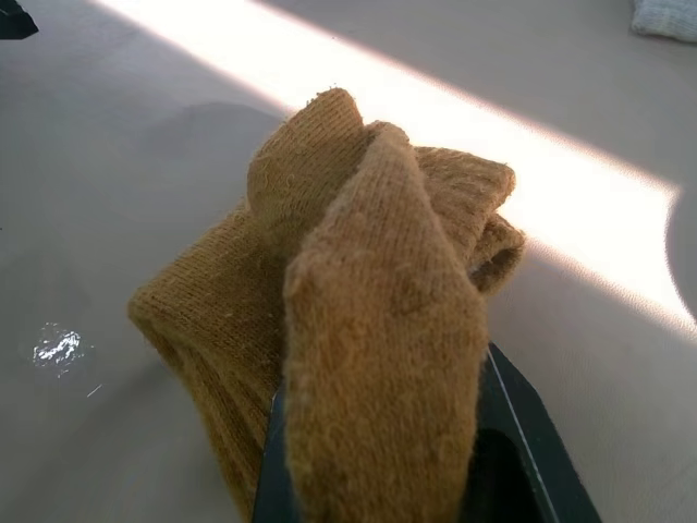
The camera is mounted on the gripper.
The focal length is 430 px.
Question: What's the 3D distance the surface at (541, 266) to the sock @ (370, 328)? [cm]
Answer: 7 centimeters

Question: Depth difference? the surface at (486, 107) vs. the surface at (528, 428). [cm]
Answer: 8 centimeters

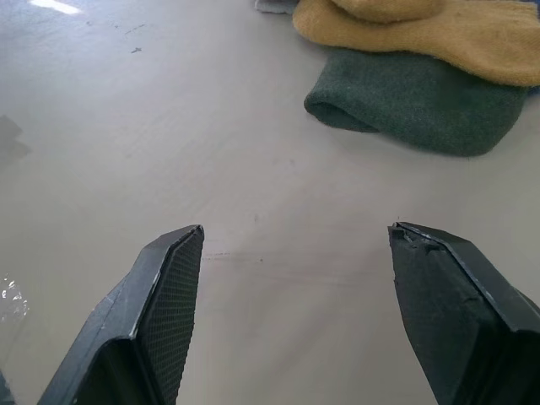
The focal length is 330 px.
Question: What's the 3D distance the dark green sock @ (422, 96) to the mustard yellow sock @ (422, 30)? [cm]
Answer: 5 centimeters

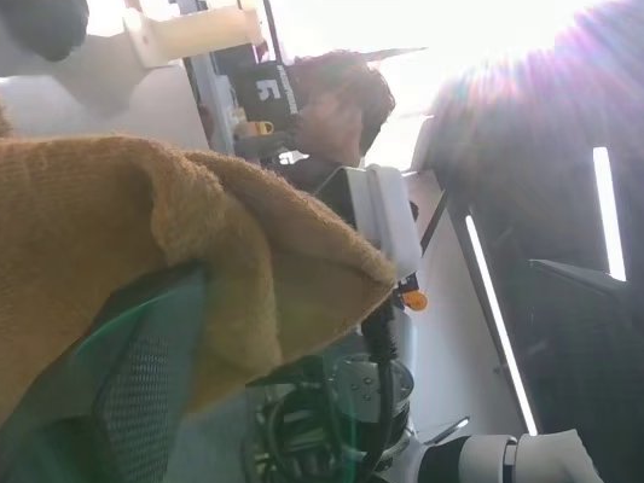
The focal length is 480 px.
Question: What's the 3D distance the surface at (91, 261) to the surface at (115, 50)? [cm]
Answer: 32 centimeters

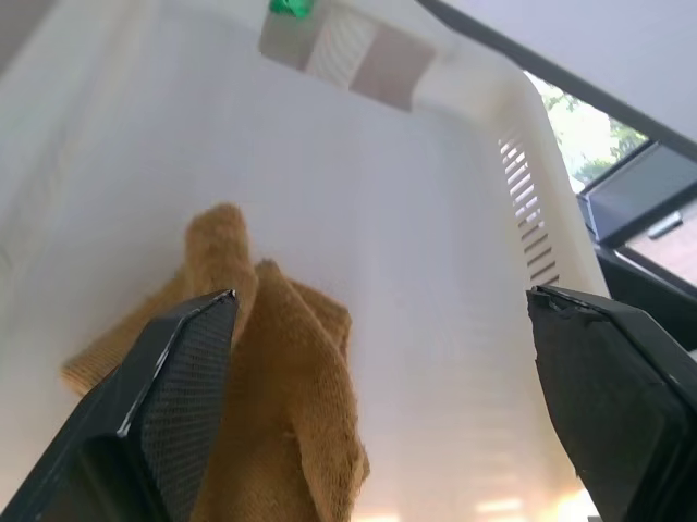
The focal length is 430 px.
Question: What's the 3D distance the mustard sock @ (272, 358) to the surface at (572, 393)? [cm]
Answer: 9 centimeters

